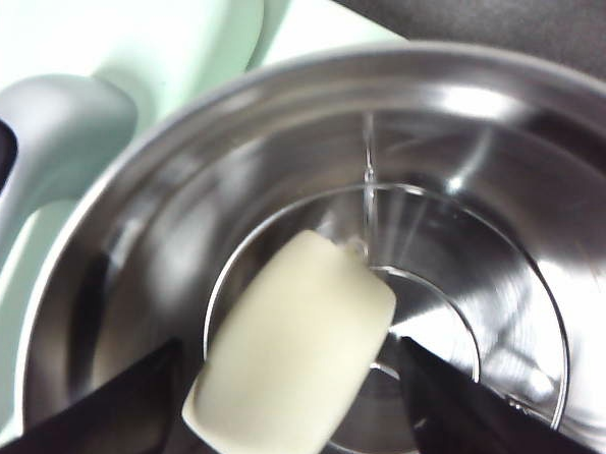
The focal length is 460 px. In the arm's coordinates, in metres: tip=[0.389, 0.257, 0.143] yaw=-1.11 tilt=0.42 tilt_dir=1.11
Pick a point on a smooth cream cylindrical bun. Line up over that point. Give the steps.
Smooth cream cylindrical bun: pixel (290, 396)
Spot straight below the gripper: (291, 353)
Offset right in the picture ≈ 0.004 m
Offset up in the picture ≈ -0.004 m
Picture right, in the arm's axes = (cos(yaw), sin(yaw)) = (cos(-1.11), sin(-1.11)) = (0.445, -0.896)
Picture up, in the arm's axes = (-sin(yaw), cos(yaw)) = (0.896, 0.445)
Move = offset right × picture right + offset up × picture up = 0.004 × (0.445, -0.896) + (-0.004) × (0.896, 0.445) = (-0.002, -0.005) m
New position = tip + move = (0.389, 0.257) + (-0.002, -0.005) = (0.387, 0.252) m
Length of the move = √((-0.002)² + (-0.005)²) = 0.005 m
Lined up already (within 0.02 m)? 0.005 < 0.02, so yes
